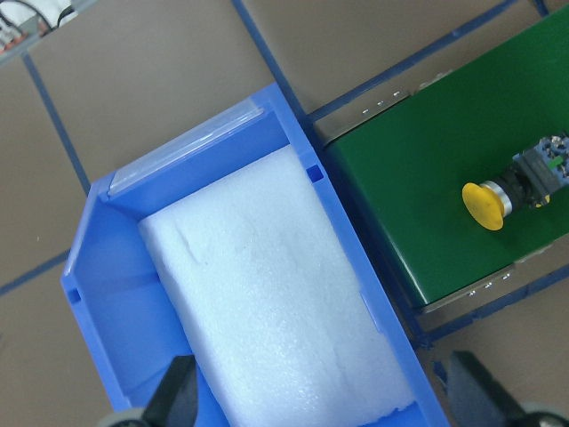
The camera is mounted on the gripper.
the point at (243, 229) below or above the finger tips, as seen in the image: above
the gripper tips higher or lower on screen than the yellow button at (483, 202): lower
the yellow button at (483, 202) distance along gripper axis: 14.2 cm
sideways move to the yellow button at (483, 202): 12.9 cm to the right
